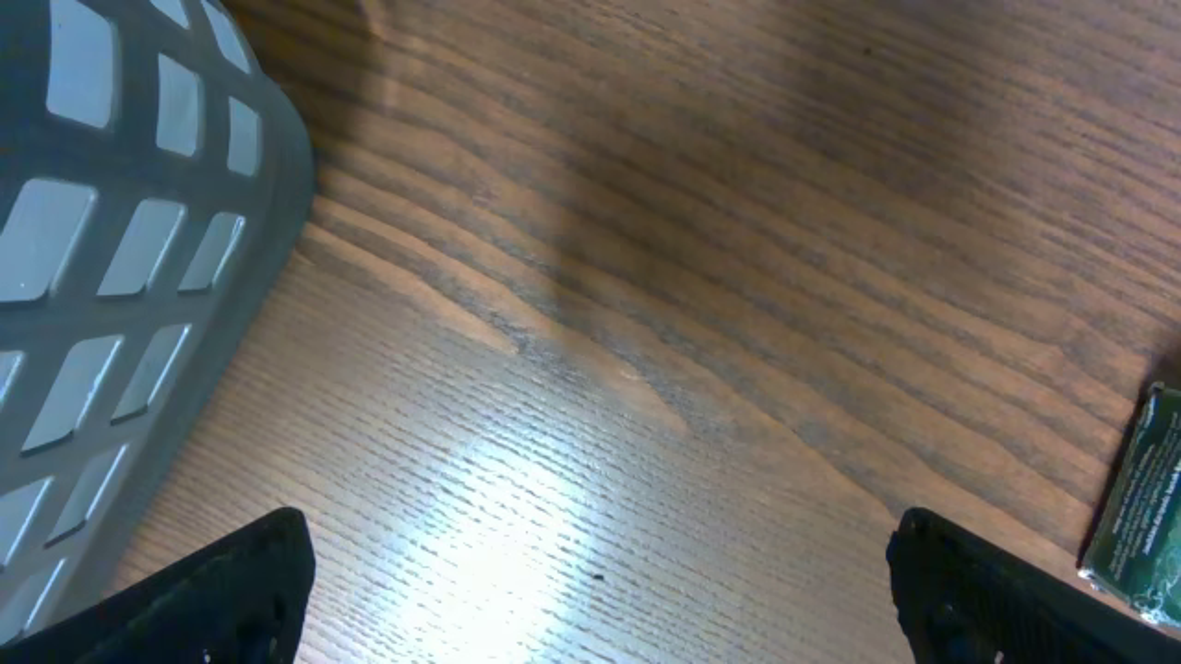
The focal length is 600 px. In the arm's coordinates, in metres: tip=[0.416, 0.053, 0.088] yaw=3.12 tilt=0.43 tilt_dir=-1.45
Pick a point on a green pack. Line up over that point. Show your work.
Green pack: at (1133, 552)
Going straight down, the gripper lands at: (612, 429)
Gap right in the picture ≈ 0.152 m
Gap up in the picture ≈ -0.030 m
Picture right, in the arm's axes = (cos(yaw), sin(yaw)) = (cos(3.12), sin(3.12)) = (-1.000, 0.022)
Picture up, in the arm's axes = (-sin(yaw), cos(yaw)) = (-0.022, -1.000)
Move = gap right · picture right + gap up · picture up = 0.152 · (-1.000, 0.022) + (-0.030) · (-0.022, -1.000) = (-0.151, 0.033) m
Goal = tip + move = (0.416, 0.053) + (-0.151, 0.033) = (0.265, 0.086) m
Length of the move = √((-0.151)² + 0.033²) = 0.155 m
Already lined up (within 0.02 m)? 0.155 ≥ 0.02, so no
